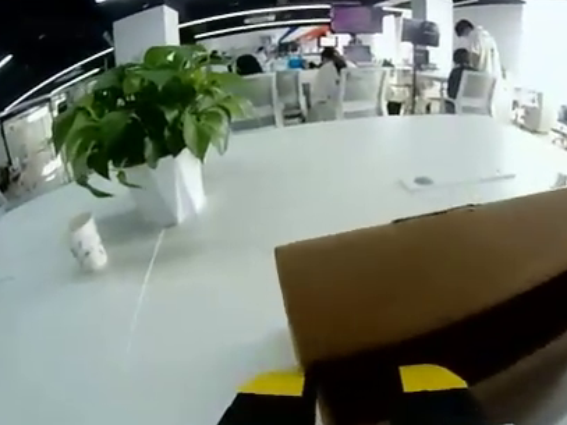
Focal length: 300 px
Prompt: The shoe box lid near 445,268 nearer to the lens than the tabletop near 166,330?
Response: yes

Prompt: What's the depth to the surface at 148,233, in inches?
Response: 19.9 in

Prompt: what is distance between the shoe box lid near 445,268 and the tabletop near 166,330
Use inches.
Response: 12.2 in

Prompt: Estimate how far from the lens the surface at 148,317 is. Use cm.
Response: 32.7 cm

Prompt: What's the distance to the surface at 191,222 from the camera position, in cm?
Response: 51.5 cm

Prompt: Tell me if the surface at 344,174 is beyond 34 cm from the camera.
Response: yes

